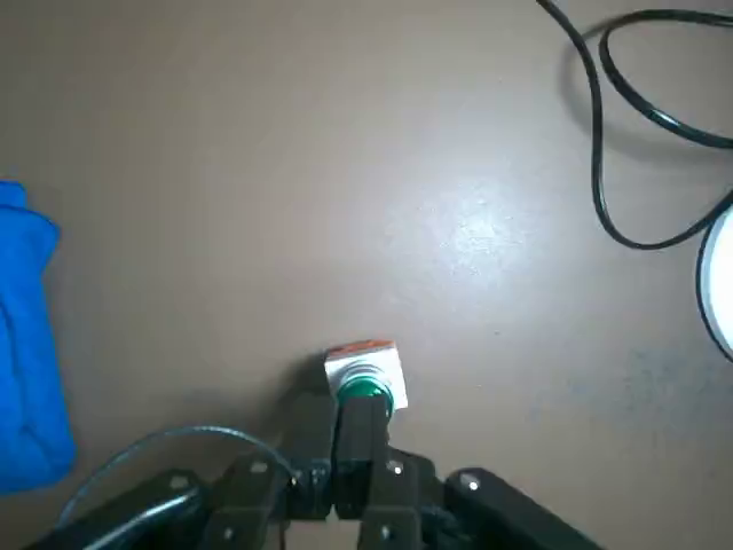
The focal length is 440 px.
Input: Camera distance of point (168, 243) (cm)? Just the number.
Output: 26.0
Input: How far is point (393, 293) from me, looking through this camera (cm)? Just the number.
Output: 26.2
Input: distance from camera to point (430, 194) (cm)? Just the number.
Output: 25.8
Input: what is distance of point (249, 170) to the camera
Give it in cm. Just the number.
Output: 25.7
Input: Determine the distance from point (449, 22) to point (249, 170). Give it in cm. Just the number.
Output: 14.3
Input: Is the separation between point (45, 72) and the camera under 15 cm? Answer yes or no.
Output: No
